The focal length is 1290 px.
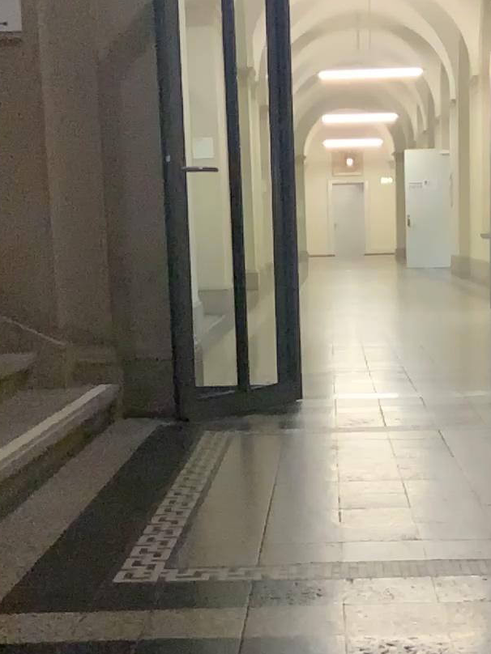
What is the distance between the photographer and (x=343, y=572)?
115 inches

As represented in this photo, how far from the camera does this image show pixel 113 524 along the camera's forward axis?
349cm

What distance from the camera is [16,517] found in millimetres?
3533

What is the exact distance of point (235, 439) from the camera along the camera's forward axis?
4825 millimetres

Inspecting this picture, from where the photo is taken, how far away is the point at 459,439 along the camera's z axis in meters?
4.57
